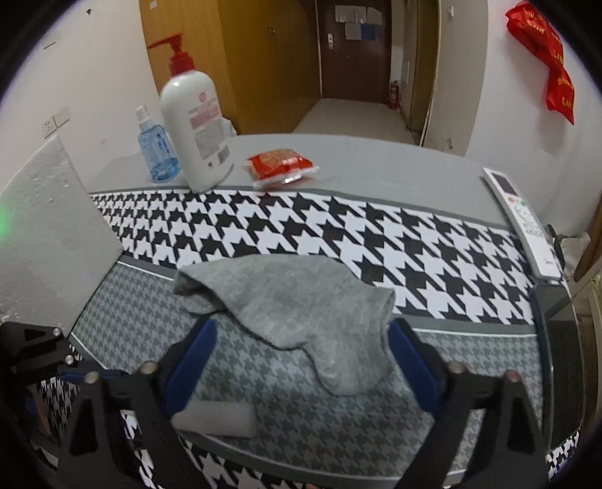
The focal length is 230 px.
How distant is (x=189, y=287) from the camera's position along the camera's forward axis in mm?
149

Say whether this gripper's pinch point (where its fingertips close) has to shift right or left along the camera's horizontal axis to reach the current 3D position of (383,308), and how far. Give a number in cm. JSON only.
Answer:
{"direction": "right", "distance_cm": 5.0}

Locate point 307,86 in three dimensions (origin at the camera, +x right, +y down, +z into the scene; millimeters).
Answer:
(74, -2077, 2272)

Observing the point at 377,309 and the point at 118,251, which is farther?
the point at 118,251

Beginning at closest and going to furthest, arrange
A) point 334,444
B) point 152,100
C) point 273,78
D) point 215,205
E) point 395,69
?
1. point 334,444
2. point 215,205
3. point 152,100
4. point 273,78
5. point 395,69

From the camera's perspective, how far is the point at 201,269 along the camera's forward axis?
0.444 feet

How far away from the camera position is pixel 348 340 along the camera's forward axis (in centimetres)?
13.0

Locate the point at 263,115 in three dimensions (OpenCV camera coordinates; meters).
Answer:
(-0.278, -1.041, 1.463)

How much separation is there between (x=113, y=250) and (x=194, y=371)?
0.21 m

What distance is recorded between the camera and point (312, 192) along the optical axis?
0.24 metres

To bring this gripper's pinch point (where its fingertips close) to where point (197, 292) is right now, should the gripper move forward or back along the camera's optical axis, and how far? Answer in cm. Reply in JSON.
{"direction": "forward", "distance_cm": 2.4}

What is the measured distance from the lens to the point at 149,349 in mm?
141

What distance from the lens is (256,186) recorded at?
0.24 metres

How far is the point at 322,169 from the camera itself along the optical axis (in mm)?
266

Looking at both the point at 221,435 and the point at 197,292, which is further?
the point at 197,292

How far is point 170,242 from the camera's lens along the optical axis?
21.1cm

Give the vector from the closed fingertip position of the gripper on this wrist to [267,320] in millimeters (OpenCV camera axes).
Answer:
(-22, 4, 10)

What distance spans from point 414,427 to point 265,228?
0.655 feet

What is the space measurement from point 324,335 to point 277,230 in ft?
0.36

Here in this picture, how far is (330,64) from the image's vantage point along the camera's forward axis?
2516mm

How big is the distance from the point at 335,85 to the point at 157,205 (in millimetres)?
3645

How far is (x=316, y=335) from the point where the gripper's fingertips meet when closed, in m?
0.01

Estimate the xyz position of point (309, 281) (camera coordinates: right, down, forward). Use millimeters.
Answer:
(5, 17, 151)

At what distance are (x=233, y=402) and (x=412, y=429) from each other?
0.11 meters

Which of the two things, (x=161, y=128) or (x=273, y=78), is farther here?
(x=273, y=78)

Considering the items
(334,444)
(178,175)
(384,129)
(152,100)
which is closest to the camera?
(334,444)

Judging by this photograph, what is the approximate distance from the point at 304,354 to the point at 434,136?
1780 mm
